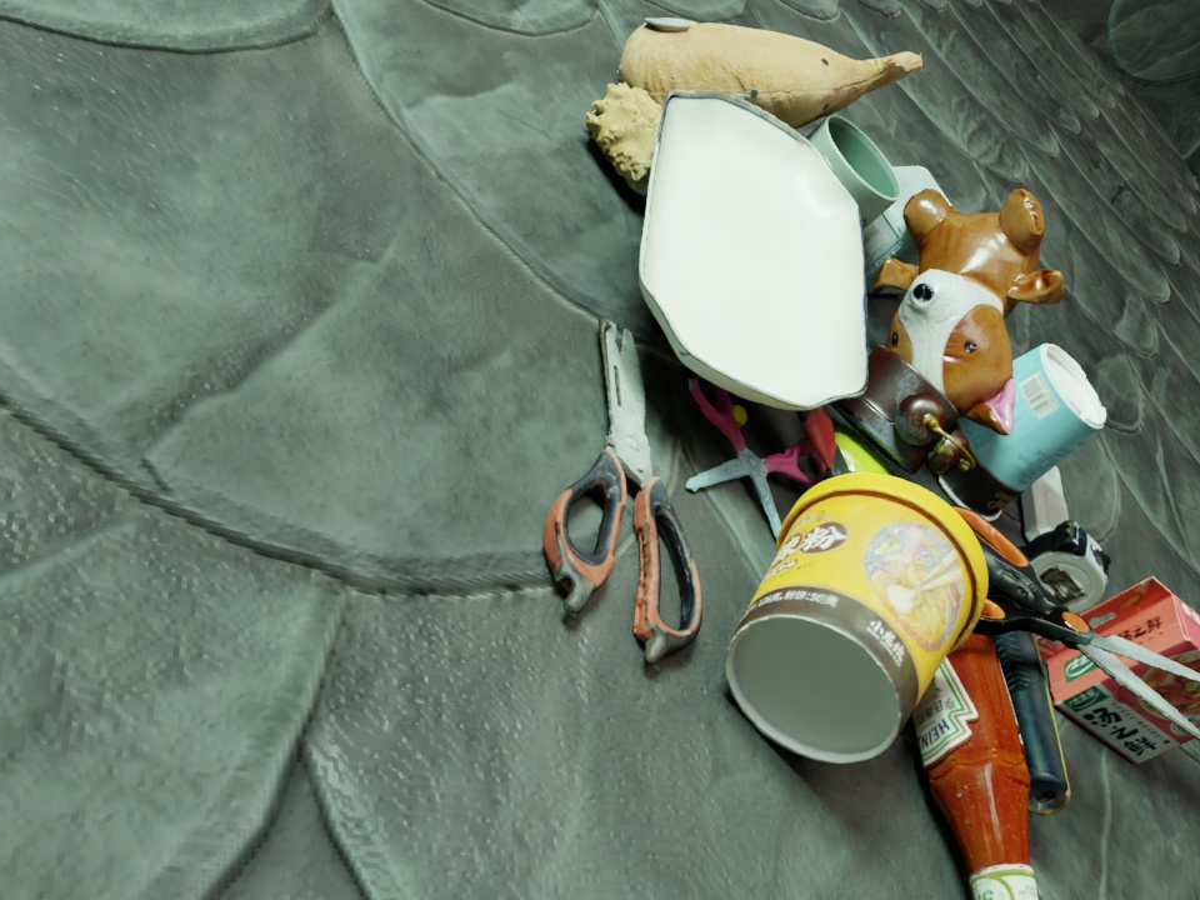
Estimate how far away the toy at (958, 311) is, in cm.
86.9
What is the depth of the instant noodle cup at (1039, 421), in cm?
90.9
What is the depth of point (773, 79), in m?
0.822
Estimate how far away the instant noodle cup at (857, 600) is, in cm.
59.6
